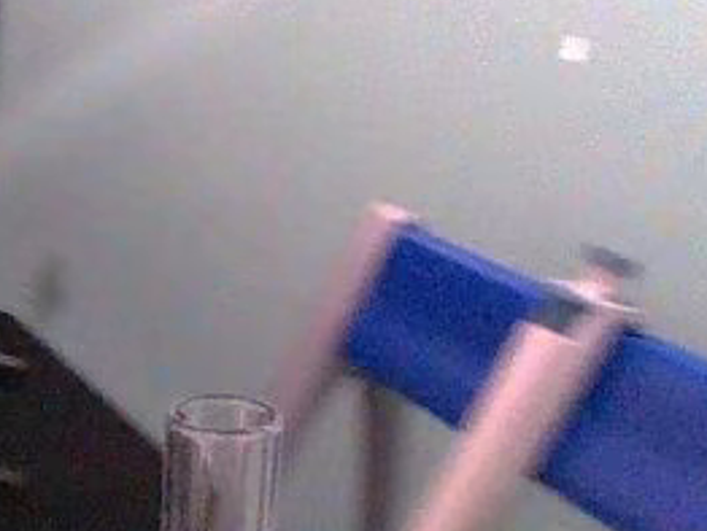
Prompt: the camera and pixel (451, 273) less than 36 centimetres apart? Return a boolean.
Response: False

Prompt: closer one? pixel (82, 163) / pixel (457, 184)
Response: Pixel (457, 184)

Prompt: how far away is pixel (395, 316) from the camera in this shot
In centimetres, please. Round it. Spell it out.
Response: Forty-nine centimetres

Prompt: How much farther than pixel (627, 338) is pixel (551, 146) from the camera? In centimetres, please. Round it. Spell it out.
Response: Sixteen centimetres

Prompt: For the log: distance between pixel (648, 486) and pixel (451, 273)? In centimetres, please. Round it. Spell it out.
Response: Thirteen centimetres

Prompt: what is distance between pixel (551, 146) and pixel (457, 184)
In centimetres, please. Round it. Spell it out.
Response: Six centimetres

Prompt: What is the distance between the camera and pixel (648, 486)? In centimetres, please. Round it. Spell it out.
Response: Thirty-nine centimetres

